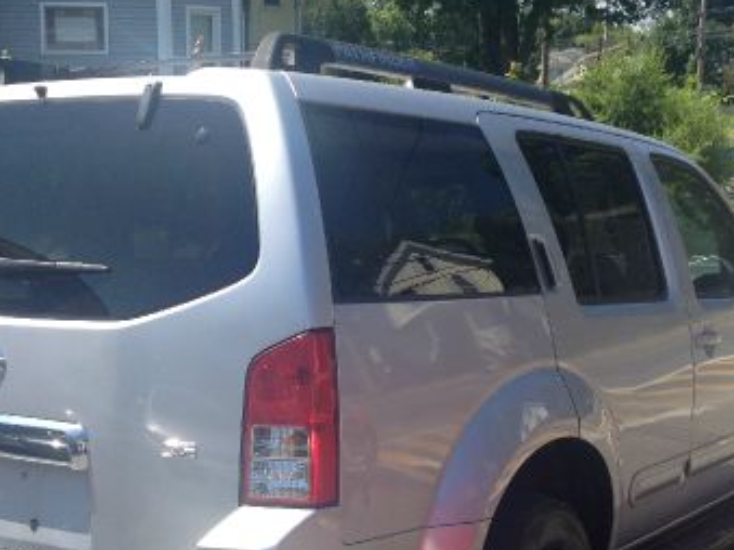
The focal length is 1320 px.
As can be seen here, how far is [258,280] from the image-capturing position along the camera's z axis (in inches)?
124

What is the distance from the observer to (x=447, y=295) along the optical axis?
11.7 feet

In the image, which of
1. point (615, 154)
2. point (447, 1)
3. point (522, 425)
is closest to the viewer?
point (522, 425)

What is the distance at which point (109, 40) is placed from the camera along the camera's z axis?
27.2 metres

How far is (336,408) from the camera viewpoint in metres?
3.12

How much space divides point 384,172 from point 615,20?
129 ft

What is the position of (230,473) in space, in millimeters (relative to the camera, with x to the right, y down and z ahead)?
(-322, 467, 3097)

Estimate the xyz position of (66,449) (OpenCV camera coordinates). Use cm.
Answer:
(-75, 43, 325)

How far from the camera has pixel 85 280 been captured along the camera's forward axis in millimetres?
3332

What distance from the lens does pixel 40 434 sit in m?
3.29

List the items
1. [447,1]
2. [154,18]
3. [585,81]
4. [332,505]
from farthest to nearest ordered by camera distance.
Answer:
[447,1], [154,18], [585,81], [332,505]

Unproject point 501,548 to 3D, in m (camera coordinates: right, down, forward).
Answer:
(0.37, 0.75, 3.60)

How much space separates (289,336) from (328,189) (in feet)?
1.41

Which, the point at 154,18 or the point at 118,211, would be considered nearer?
the point at 118,211

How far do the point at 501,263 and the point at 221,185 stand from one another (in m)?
0.97

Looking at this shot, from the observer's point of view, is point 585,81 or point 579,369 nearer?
point 579,369

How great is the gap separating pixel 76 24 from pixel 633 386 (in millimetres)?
24552

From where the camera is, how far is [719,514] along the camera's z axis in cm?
524

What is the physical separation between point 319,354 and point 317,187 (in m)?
0.43

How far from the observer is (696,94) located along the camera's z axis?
720 inches

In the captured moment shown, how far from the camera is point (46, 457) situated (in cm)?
329

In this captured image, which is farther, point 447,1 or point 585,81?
point 447,1

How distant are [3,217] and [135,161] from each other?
1.39ft
